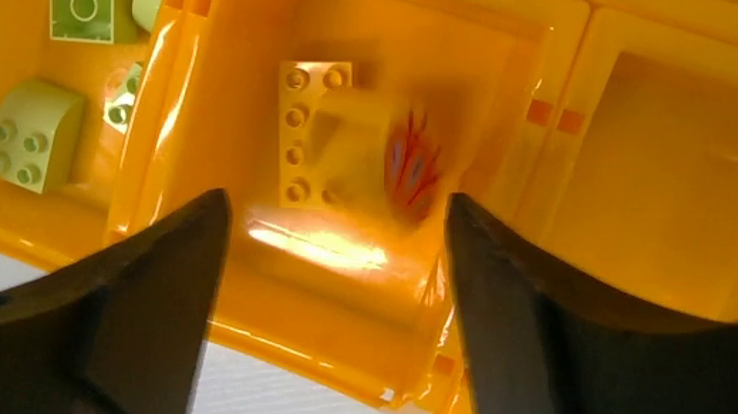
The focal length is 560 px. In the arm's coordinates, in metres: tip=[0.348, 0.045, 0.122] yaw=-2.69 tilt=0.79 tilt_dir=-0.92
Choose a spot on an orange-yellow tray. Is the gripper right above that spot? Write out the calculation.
Orange-yellow tray: at (573, 26)
Where the gripper would land: (382, 163)
Offset right in the image ≈ 0.062 m
Offset up in the image ≈ 0.049 m
Image right, in the arm's axes = (cos(yaw), sin(yaw)) = (cos(-2.69), sin(-2.69)) = (-0.900, -0.436)
Image up, in the arm's axes = (-sin(yaw), cos(yaw)) = (0.436, -0.900)
Move = offset right × image right + offset up × image up = 0.062 × (-0.900, -0.436) + 0.049 × (0.436, -0.900) = (-0.034, -0.071) m
Target = tip + move = (0.348, 0.045) + (-0.034, -0.071) = (0.314, -0.026) m
Length of the move = √((-0.034)² + (-0.071)²) = 0.079 m
Lined up (within 0.02 m)? 0.079 ≥ 0.02, so no
